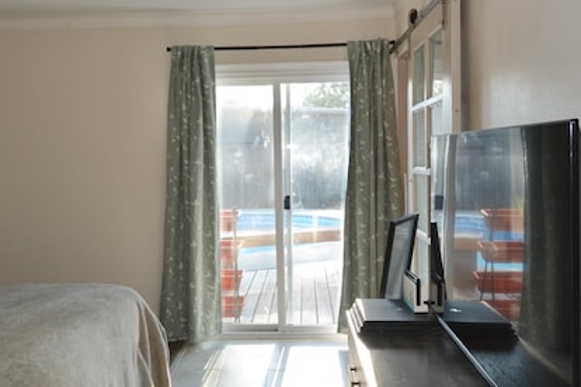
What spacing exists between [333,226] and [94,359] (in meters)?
2.29

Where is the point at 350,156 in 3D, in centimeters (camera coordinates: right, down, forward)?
(42, -27, 368)

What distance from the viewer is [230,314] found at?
4024mm

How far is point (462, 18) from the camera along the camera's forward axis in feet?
7.06

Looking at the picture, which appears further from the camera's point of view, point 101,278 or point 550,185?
point 101,278

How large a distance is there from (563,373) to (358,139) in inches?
109

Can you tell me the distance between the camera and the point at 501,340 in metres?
1.26

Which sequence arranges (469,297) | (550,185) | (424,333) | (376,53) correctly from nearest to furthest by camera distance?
1. (550,185)
2. (469,297)
3. (424,333)
4. (376,53)

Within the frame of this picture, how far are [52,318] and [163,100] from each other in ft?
6.82

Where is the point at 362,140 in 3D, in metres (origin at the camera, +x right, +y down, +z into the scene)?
(0.51, -0.38, 3.64)

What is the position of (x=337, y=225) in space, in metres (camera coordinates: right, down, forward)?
(0.35, 0.24, 3.95)

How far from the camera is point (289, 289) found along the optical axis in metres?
3.99

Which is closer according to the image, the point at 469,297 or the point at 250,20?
the point at 469,297

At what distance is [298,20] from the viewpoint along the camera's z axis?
3733 mm

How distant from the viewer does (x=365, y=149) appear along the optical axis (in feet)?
11.9

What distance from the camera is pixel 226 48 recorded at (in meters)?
3.72

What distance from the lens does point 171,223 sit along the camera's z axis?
12.1ft

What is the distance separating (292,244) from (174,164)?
1.09 meters

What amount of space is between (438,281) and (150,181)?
8.46 feet

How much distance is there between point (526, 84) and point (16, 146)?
11.8 ft

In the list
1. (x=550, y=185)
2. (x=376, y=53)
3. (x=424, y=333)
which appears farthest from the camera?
(x=376, y=53)

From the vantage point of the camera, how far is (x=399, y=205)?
361 cm

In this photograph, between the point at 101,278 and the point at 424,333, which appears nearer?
the point at 424,333
